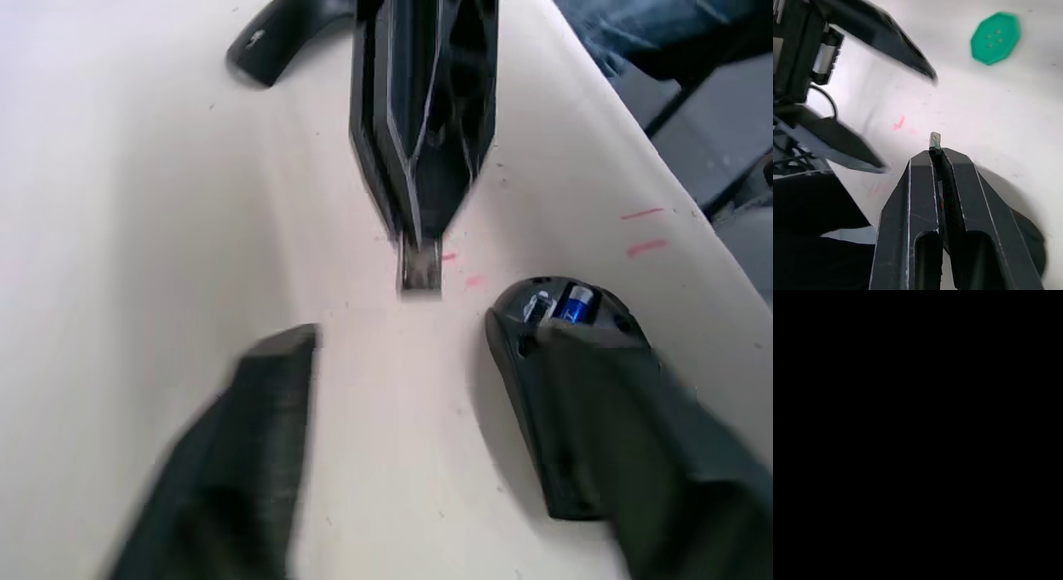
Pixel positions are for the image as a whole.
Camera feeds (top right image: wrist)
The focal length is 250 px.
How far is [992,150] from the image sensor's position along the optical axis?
0.204m

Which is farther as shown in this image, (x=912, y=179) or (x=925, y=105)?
(x=925, y=105)

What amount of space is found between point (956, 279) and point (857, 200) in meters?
0.278

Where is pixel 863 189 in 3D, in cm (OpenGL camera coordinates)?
(-7.2, -5.8, -31.9)

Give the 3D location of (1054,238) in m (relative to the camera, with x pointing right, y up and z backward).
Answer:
(0.092, -0.063, -0.167)

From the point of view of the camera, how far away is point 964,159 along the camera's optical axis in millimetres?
82

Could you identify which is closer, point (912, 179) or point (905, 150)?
point (912, 179)

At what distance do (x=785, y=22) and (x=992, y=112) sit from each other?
0.532ft

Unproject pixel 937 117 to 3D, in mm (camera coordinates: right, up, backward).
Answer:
(20, 28, -249)

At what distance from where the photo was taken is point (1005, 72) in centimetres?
20.6

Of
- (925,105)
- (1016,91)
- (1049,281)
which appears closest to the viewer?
(1049,281)

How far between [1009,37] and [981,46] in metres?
0.026

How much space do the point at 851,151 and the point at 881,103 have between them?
0.201 metres

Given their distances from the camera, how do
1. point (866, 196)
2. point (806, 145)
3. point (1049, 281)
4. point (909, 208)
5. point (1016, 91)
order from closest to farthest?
point (909, 208)
point (806, 145)
point (1049, 281)
point (1016, 91)
point (866, 196)

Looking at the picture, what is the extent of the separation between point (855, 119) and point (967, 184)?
30.3cm

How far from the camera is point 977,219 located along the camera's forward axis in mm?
61

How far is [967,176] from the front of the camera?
7.2cm

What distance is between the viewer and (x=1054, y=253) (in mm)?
166

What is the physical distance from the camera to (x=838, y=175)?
37.1cm

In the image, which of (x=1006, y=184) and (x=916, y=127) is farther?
(x=916, y=127)

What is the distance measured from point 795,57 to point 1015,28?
169mm

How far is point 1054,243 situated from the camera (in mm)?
166

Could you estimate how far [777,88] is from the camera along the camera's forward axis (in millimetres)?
133
